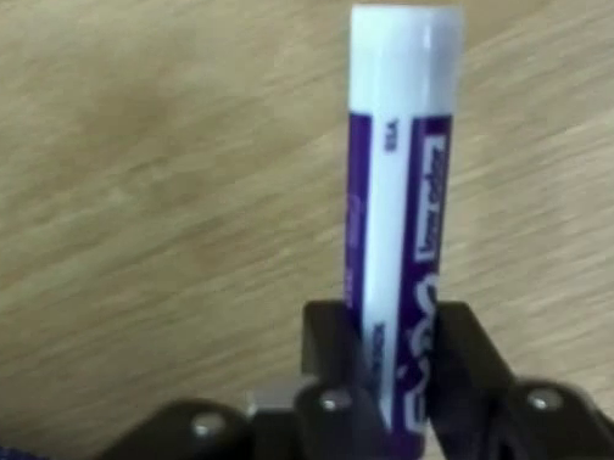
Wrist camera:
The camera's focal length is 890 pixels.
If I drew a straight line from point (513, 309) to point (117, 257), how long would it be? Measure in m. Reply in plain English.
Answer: The 3D distance between point (513, 309) and point (117, 257) comes to 0.104 m.
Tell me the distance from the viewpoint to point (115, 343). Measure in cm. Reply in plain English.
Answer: Point (115, 343) sits 23.8 cm from the camera.
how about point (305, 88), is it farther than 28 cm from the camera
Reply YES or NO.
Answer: NO.
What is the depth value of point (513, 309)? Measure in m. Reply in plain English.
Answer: The depth of point (513, 309) is 0.236 m.
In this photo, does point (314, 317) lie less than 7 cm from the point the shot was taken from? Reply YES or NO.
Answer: NO.
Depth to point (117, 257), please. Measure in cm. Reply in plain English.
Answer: The distance from the camera to point (117, 257) is 23.2 cm.
